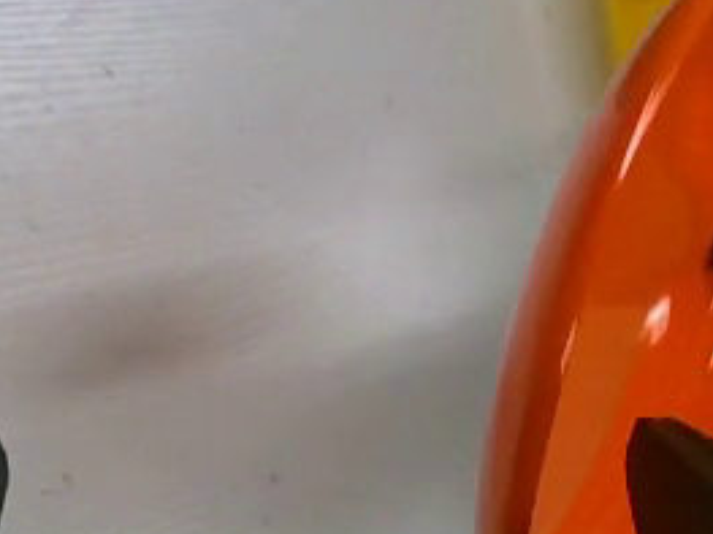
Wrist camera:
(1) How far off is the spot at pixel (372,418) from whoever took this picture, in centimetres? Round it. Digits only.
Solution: 35
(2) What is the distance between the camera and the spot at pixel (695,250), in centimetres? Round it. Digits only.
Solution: 23
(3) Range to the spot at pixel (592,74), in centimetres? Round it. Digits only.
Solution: 42
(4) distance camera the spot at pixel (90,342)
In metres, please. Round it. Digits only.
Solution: 0.29
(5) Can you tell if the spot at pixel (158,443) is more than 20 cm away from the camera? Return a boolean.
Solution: true
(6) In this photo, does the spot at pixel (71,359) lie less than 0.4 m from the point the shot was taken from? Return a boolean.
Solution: true
